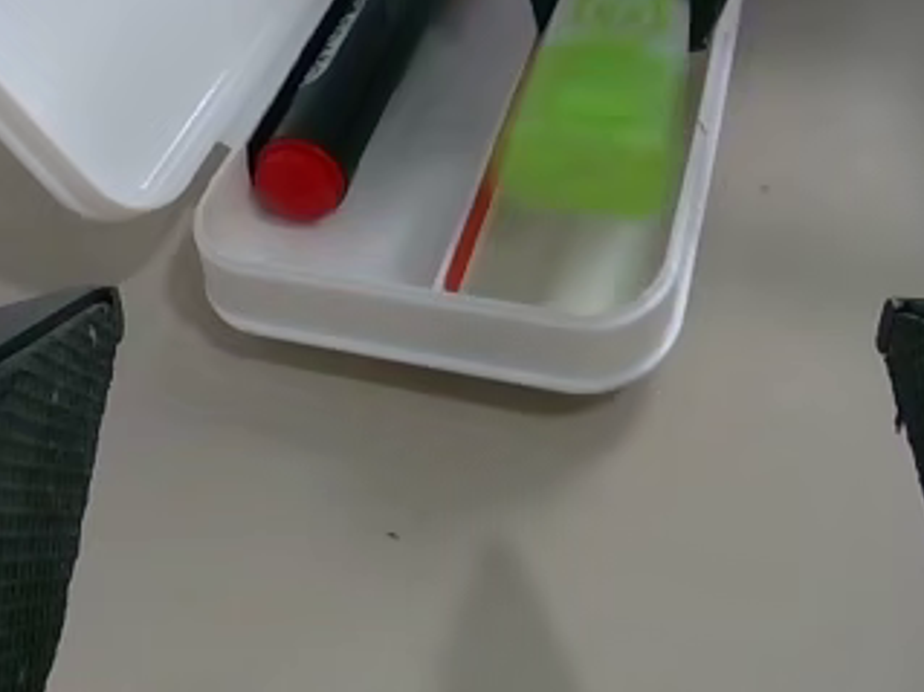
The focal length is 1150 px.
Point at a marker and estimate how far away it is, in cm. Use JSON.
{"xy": [322, 137], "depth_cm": 21.4}
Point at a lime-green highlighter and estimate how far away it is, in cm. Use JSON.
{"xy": [598, 123], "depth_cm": 20.3}
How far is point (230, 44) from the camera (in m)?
0.236
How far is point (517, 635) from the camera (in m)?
0.162
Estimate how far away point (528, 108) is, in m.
0.210
